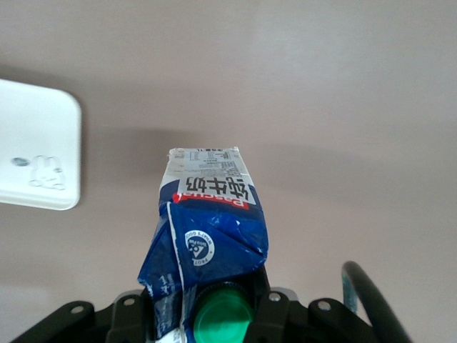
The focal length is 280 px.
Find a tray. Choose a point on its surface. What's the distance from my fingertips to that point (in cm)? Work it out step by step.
Where the fingertips would meet: pixel (211, 273), depth: about 16.4 cm
Tray: pixel (36, 150), depth: about 47.6 cm
Forward = object depth - fingertip depth = 47.6 - 16.4 = 31.2 cm
Right of the fingertips: about -32.7 cm
Down from the fingertips: about -9.8 cm
Distance = sqrt(forward^2 + right^2 + down^2) = sqrt(31.2^2 + (-32.7)^2 + (-9.8)^2) = 46.2 cm
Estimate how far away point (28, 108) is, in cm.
45.2
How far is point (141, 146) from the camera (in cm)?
48.8
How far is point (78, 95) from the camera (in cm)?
45.3
